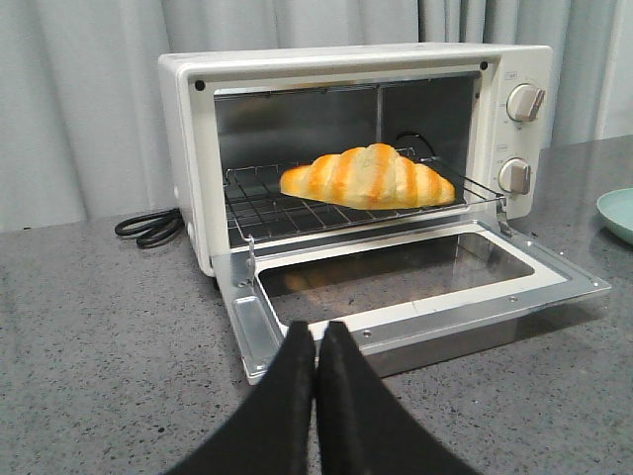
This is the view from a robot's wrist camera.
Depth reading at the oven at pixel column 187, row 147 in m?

It's 0.383 m away.

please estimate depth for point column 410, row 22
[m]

It's roughly 0.740 m from the lens.

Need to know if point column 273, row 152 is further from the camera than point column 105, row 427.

Yes.

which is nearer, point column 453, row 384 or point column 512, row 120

Point column 453, row 384, by the look of it.

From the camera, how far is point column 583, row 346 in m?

Point column 583, row 346 sits about 0.358 m away.

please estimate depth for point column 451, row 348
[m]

0.344 m or so.

